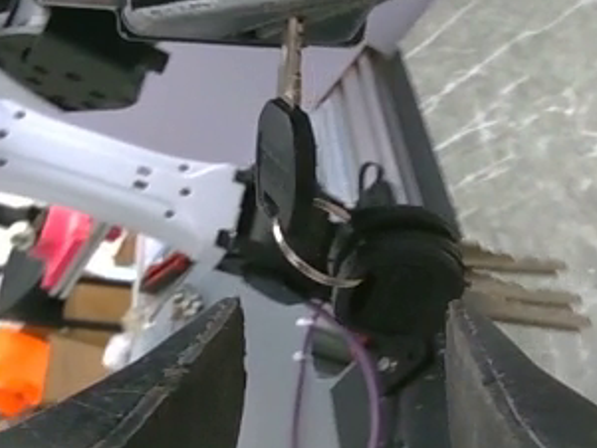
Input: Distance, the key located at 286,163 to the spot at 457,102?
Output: 51.2 centimeters
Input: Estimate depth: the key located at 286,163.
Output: 16.0 centimeters
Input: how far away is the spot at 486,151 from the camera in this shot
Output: 58.5 centimeters
